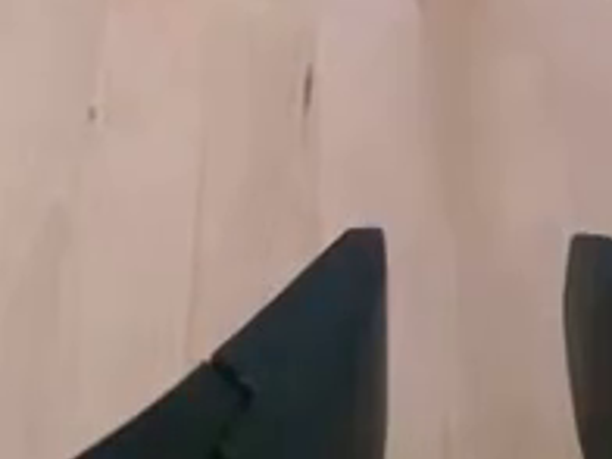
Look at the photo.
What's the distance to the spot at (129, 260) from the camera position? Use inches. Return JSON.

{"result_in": 14.6}

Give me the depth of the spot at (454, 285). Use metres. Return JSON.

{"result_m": 0.355}

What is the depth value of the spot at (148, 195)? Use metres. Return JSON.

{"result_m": 0.388}

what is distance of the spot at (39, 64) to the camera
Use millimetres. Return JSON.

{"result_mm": 434}

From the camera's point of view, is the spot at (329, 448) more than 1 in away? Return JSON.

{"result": true}

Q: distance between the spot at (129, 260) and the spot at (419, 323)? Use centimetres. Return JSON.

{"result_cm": 10.7}

